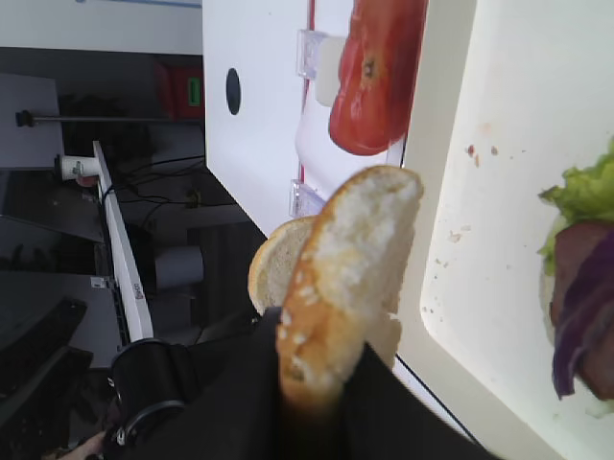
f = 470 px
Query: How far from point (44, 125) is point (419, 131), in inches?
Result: About 80.2 inches, straight-line.
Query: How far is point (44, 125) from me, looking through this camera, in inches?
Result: It's roughly 75.5 inches from the lens.
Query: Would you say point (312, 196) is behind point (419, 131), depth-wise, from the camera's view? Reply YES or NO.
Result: YES
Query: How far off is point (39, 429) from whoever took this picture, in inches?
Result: Approximately 13.6 inches.
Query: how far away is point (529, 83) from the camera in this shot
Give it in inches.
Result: About 8.5 inches.
